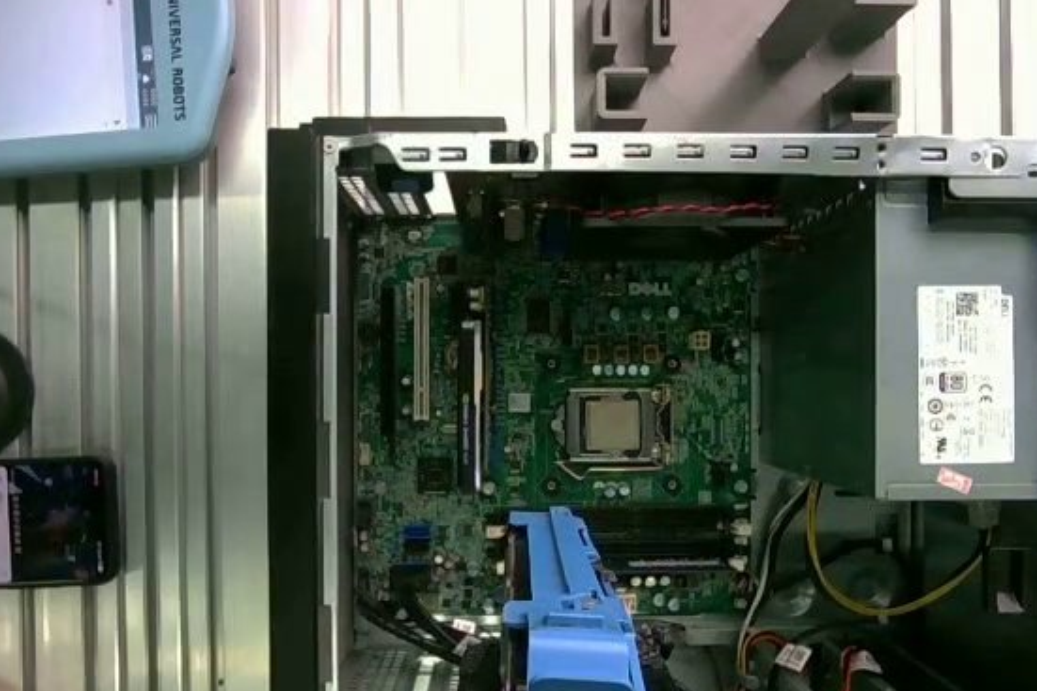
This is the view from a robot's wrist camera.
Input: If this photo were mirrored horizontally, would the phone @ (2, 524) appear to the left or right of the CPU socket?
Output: Right
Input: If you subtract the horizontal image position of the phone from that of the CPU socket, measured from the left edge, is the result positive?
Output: Yes
